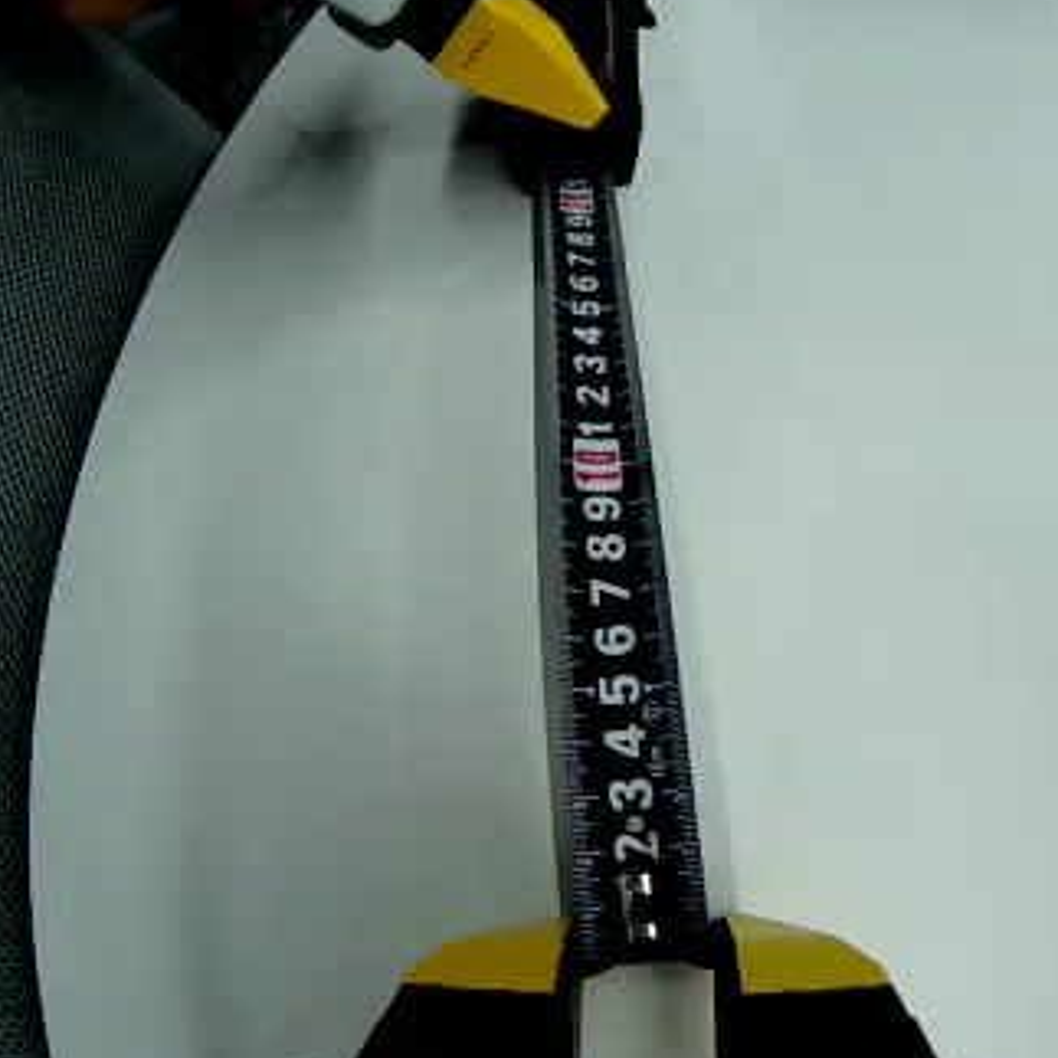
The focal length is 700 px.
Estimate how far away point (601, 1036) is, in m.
0.117
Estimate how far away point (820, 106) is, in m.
0.219
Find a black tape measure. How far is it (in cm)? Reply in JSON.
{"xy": [623, 774], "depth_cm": 12.3}
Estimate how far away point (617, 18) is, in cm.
14.7
